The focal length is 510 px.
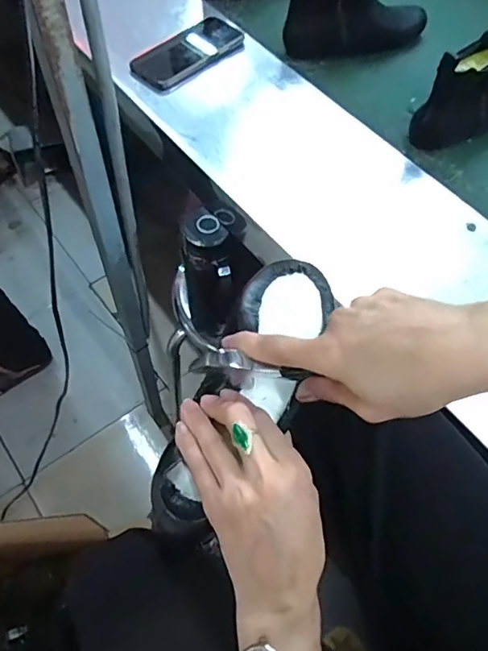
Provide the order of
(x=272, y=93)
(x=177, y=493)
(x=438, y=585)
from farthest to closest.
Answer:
1. (x=272, y=93)
2. (x=438, y=585)
3. (x=177, y=493)

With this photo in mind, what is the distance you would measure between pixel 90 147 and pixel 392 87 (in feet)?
1.883

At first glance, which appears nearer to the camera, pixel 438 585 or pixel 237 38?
pixel 438 585

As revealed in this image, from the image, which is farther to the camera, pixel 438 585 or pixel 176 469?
pixel 438 585

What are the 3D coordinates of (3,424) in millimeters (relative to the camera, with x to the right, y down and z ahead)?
(-594, 244, 1268)

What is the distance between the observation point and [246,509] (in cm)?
29.4

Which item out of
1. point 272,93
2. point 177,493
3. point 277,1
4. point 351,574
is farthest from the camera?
point 277,1

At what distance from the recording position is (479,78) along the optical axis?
642 mm

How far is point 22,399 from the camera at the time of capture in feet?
4.315

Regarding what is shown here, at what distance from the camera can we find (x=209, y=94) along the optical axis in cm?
73.5

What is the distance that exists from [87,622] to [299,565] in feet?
2.268

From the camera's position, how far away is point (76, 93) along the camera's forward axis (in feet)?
1.666

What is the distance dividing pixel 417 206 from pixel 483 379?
1.463 feet

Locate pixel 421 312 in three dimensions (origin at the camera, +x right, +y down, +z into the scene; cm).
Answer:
(10.0, -0.7, 29.0)

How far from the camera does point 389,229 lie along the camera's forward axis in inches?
25.97

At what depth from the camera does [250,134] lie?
0.712 m

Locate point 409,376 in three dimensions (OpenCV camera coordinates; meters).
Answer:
(0.089, 0.027, 0.274)

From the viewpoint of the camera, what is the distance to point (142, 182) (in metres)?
1.250

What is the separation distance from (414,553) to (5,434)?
1096mm

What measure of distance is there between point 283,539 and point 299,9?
2.478 ft

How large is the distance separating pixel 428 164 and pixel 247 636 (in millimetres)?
711

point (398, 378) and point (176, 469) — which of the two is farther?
point (176, 469)

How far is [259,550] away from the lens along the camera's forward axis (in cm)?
29.4
